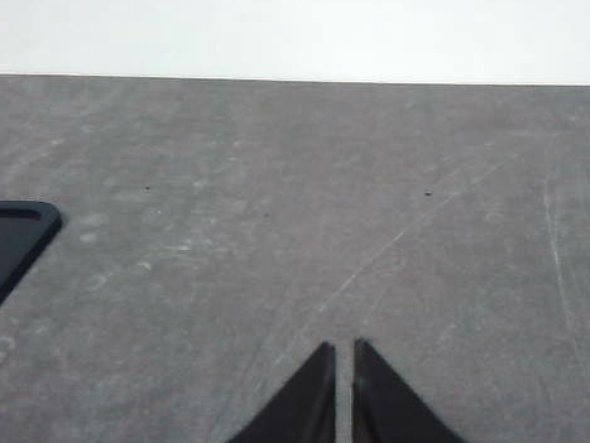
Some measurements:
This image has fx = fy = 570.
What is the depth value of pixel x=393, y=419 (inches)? 3.5
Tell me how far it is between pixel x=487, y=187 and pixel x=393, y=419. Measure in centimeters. 40.8
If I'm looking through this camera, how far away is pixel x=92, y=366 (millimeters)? 303
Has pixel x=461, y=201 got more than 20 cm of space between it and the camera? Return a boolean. true
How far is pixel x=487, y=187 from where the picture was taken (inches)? 18.3
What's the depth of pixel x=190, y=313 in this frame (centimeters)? 33.6
